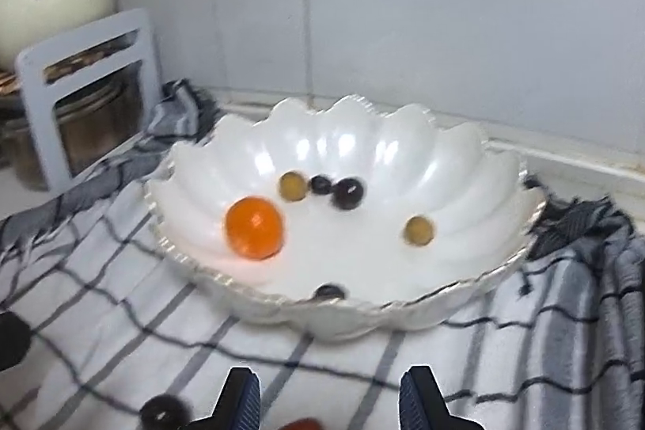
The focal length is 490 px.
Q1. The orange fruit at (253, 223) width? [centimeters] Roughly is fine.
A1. 4 cm

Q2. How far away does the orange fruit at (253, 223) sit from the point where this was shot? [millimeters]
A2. 342 mm

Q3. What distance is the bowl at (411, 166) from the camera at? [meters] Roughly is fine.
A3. 0.44 m

